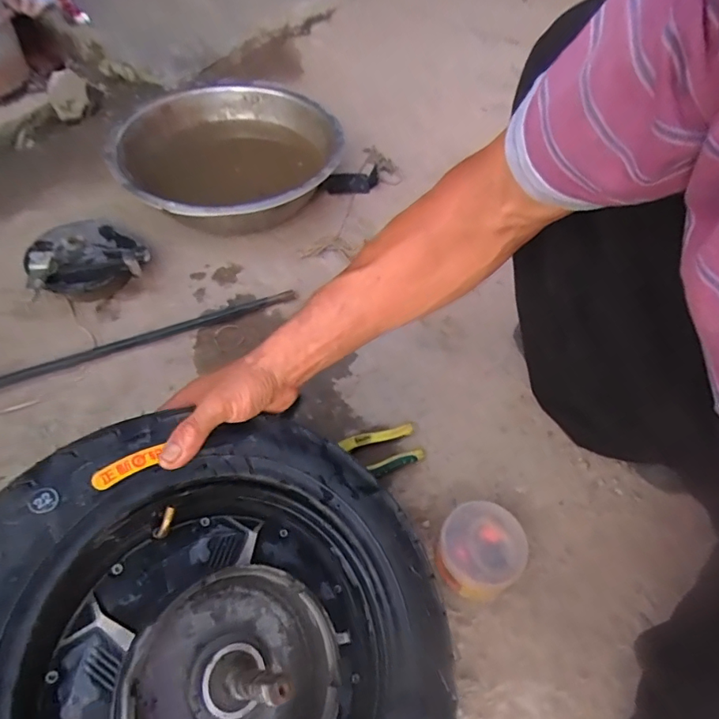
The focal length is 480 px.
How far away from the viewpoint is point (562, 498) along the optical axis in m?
0.560

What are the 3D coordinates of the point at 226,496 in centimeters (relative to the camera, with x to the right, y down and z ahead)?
(-10.9, 11.3, 39.4)

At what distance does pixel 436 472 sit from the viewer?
582 millimetres

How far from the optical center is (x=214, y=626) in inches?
13.77

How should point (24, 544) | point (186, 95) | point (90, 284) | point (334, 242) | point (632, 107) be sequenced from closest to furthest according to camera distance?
point (632, 107) → point (24, 544) → point (90, 284) → point (334, 242) → point (186, 95)

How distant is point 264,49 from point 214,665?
4.307 feet

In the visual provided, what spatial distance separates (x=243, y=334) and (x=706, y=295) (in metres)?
0.565

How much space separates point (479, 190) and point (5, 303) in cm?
70.7

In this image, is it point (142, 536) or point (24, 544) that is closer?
point (24, 544)

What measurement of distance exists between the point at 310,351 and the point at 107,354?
14.93 inches

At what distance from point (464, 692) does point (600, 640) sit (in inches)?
5.85

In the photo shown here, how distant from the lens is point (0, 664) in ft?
0.880

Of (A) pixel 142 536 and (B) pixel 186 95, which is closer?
(A) pixel 142 536

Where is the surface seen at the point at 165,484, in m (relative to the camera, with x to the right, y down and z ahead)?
(-0.147, 0.095, 0.364)

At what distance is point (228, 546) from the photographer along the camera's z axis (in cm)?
37.4

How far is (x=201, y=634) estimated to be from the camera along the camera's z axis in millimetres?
344

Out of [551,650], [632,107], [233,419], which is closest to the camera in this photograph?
[632,107]

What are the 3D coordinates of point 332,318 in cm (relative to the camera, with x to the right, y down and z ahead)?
(-2.4, -3.5, 41.6)

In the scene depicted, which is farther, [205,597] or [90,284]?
[90,284]

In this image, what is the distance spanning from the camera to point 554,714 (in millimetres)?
451

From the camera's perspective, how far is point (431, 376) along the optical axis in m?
0.654

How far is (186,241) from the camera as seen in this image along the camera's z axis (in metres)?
0.802

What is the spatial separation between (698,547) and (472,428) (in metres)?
0.273
